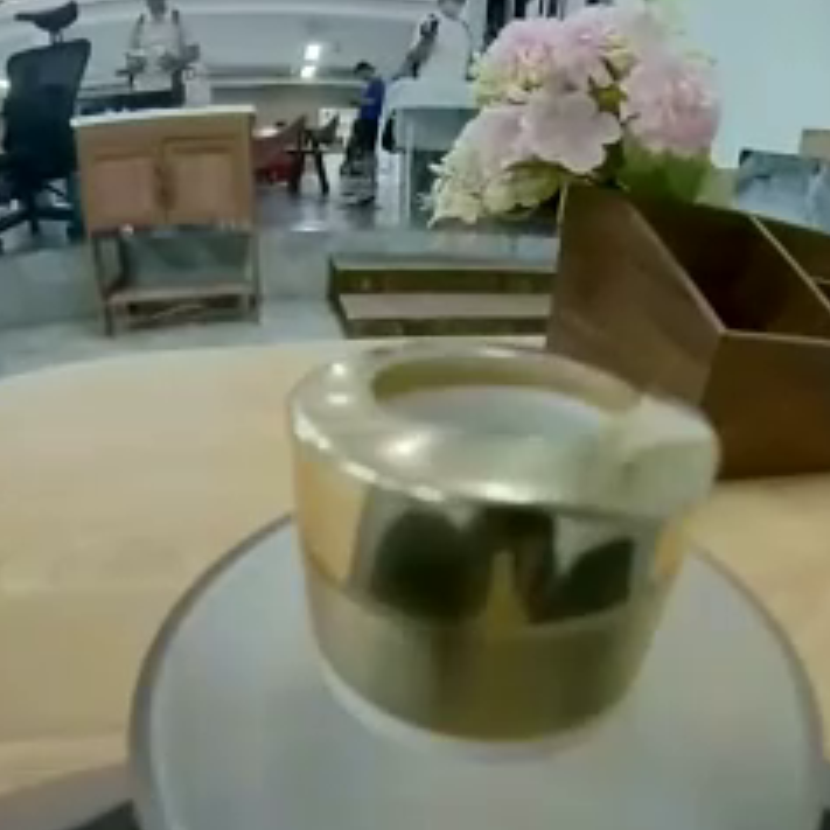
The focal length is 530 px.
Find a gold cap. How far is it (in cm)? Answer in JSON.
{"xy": [436, 576], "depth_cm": 7.0}
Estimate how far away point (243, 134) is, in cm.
143.8
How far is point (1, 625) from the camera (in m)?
0.133
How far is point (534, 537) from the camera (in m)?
0.069
